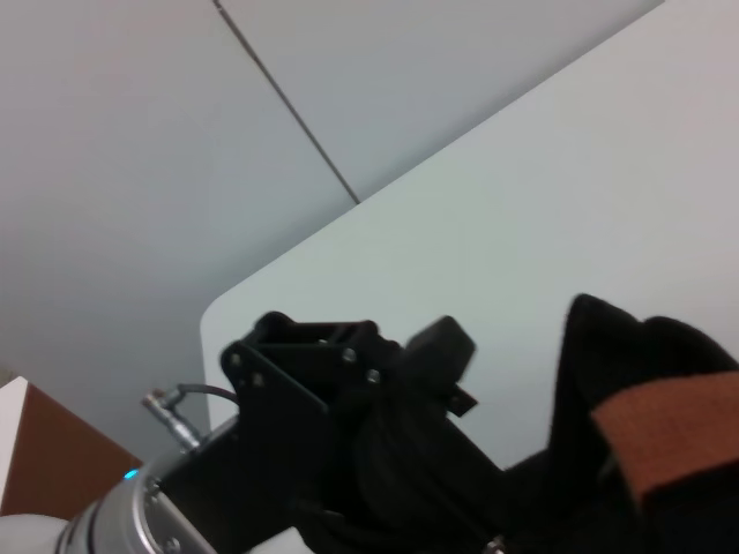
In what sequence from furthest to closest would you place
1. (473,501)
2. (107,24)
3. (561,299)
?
(107,24), (561,299), (473,501)

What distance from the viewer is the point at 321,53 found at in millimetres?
605

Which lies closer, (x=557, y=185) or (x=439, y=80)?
(x=557, y=185)

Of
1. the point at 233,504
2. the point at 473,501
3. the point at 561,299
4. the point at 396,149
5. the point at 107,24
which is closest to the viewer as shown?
the point at 473,501

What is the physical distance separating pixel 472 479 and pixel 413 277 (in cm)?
35.5

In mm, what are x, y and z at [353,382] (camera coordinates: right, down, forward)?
(-7, 32, 218)

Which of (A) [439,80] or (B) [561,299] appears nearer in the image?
(B) [561,299]

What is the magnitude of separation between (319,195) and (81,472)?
2.547 ft

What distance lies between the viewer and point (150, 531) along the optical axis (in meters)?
0.254

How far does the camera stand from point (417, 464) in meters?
0.203

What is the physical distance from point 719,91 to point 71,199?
54.5 cm

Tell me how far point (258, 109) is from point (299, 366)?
0.444 metres

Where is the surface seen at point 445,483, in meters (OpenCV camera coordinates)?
(0.020, 0.059, 0.203)

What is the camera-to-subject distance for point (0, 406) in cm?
117.2

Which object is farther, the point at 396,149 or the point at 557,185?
the point at 396,149

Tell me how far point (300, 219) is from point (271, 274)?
69 millimetres

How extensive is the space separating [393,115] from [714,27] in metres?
0.276

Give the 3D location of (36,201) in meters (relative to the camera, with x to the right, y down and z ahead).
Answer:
(-0.304, -0.069, 0.630)

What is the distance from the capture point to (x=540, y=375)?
43.0cm

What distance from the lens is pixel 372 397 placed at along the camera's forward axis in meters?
0.217

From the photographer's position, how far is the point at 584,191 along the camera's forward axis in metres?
0.520

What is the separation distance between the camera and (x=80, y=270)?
0.681 metres

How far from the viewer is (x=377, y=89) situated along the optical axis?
0.634 meters
